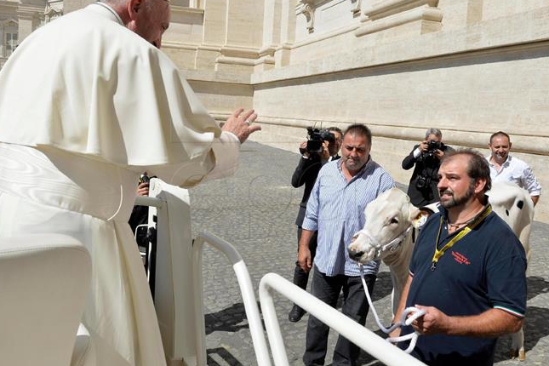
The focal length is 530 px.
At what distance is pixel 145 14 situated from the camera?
7.05ft

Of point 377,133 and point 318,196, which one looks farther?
point 377,133

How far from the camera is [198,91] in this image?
2131cm

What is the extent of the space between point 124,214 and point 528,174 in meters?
4.70

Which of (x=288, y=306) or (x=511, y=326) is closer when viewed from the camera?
(x=511, y=326)

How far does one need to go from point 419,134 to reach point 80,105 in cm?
952

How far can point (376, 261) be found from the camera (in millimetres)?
3402

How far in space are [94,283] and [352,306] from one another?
2078 millimetres

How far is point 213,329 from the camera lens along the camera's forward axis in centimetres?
397

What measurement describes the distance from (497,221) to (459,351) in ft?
1.86

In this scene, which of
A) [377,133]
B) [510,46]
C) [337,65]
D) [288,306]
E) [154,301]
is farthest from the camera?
[337,65]

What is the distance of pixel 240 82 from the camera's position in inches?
861

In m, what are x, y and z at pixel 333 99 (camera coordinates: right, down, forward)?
(1.62, -2.32, 14.71)

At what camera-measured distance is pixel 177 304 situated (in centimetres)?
249

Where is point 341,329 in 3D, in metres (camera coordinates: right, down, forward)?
(0.18, 0.40, 1.45)

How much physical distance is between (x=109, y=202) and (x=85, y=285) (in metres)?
0.52

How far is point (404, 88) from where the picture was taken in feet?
37.1

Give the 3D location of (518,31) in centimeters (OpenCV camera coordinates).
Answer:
(376, -234, 826)

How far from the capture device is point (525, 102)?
27.2 feet

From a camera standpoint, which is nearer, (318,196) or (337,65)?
(318,196)

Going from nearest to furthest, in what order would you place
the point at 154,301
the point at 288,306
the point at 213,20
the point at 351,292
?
the point at 154,301, the point at 351,292, the point at 288,306, the point at 213,20

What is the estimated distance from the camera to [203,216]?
7670mm

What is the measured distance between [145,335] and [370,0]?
14668 millimetres
